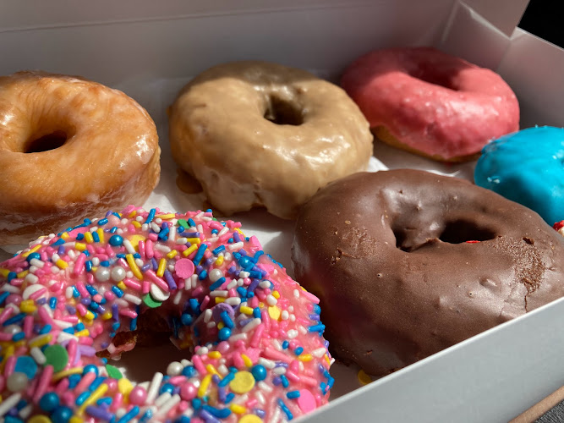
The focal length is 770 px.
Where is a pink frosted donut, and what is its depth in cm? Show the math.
Location: (432, 101)
Endpoints: (342, 78), (518, 123)
Size in pixels = √((518 - 342)² + (123 - 78)²) = 182 px
Actual size ≈ 9.4 cm
Depth = focal length · actual size / size in pixels = 770 · 9.4 / 182 = 39.8 cm
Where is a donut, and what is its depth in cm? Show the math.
Location: (265, 136)
Endpoints: (169, 129), (370, 143)
Size in pixels = √((370 - 169)² + (143 - 129)²) = 201 px
Actual size ≈ 9.2 cm
Depth = focal length · actual size / size in pixels = 770 · 9.2 / 201 = 35.2 cm
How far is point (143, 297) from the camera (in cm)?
27.9
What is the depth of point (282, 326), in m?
0.276
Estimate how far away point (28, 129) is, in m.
0.323
